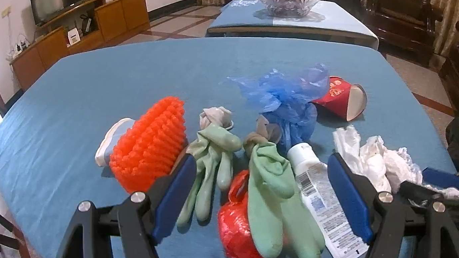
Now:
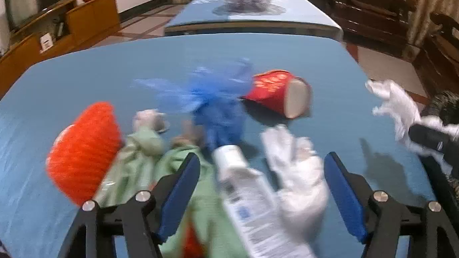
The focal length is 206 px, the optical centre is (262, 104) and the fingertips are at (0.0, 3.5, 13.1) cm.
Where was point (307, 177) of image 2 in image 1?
[378, 170]
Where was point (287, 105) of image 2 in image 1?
[347, 109]
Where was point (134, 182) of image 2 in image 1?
[209, 177]
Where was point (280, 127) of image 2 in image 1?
[350, 127]
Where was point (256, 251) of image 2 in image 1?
[330, 237]
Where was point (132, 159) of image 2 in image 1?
[205, 154]
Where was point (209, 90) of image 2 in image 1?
[284, 92]
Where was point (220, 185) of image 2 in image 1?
[298, 179]
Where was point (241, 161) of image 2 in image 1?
[315, 157]
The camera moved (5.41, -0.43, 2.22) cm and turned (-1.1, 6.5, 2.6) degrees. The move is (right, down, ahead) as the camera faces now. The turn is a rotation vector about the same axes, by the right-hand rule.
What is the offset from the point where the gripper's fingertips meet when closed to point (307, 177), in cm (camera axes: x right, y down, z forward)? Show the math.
Same point in image 1: (378, 170)
Lens distortion: too large to triangulate
Depth by eye ≈ 15.6 cm
Right of the camera ≈ 3.6 cm
Down from the camera ≈ 5.9 cm
From the fingertips = (right, down, depth) − fingertips = (3.6, 5.9, 15.6) − (0.0, 3.5, 13.1) = (3.6, 2.4, 2.5) cm
Is that point where the fingertips would close? no
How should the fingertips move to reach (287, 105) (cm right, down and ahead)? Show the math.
Same point in image 1: (347, 109)
Lens distortion: too large to triangulate
Depth by eye ≈ 24.5 cm
Right of the camera = (x − centre x) × depth / focal length = (287 − 262) × 24.5 / 206 = 3.0 cm
Down from the camera = (y − centre y) × depth / focal length = (105 − 104) × 24.5 / 206 = 0.1 cm
From the fingertips = (right, down, depth) − fingertips = (3.0, 0.1, 24.5) − (0.0, 3.5, 13.1) = (3.0, -3.4, 11.4) cm
Is that point where the fingertips would close? no
